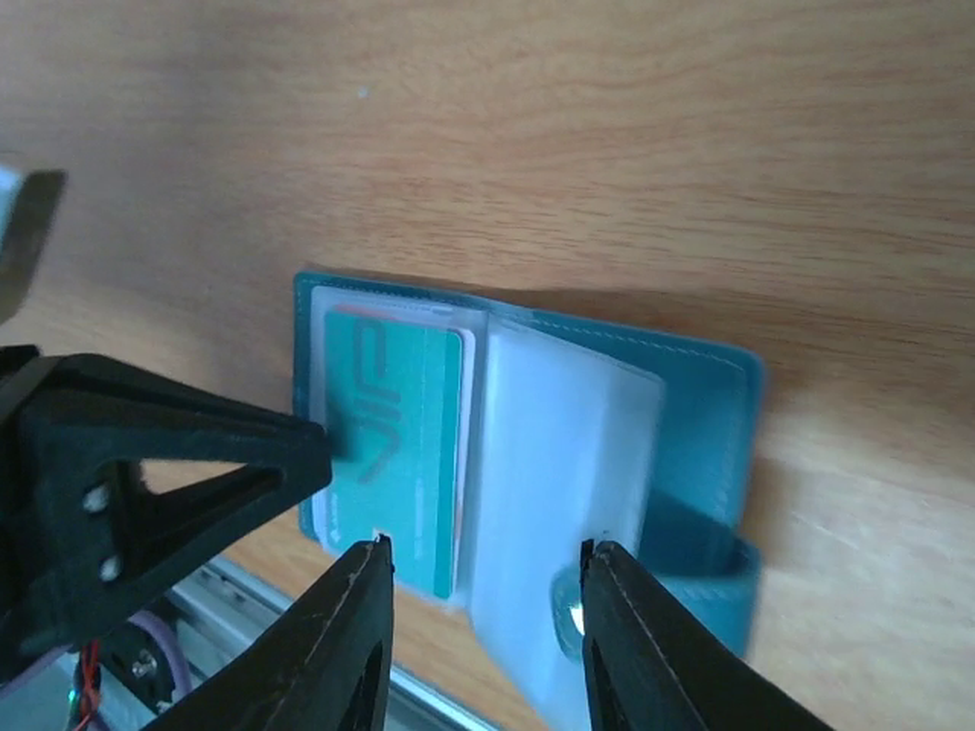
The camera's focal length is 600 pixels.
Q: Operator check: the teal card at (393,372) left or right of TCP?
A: I'd say left.
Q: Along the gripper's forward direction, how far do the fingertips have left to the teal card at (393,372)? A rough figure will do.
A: About 9 centimeters along the axis.
